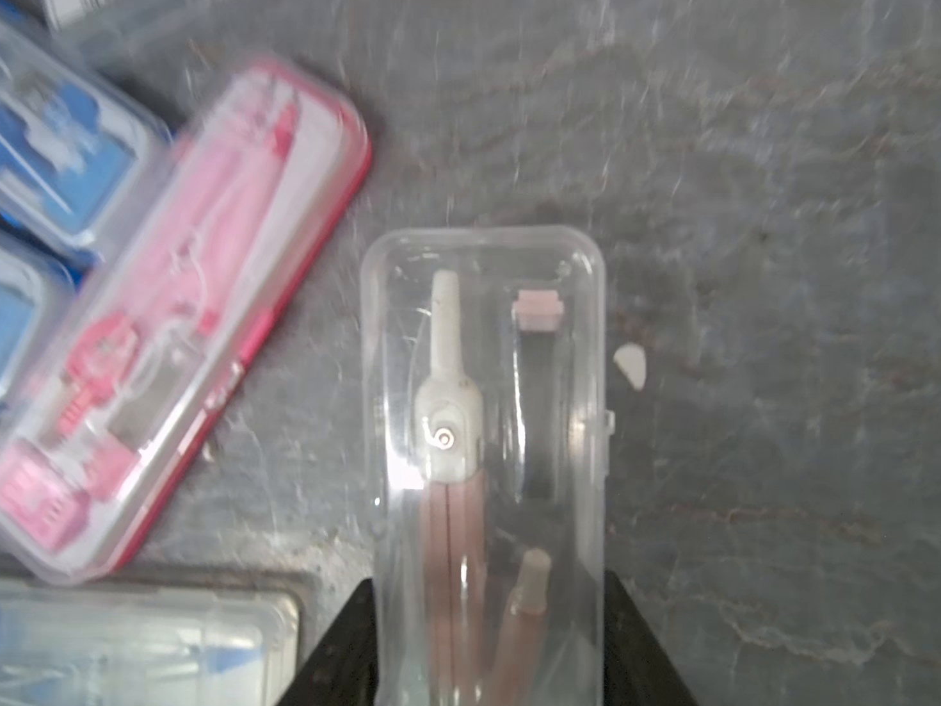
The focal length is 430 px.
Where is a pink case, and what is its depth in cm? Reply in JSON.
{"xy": [77, 472], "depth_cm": 12.7}
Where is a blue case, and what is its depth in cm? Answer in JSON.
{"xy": [51, 143], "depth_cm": 14.1}
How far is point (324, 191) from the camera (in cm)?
13.2
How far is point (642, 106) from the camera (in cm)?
13.4
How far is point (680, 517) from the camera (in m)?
0.122
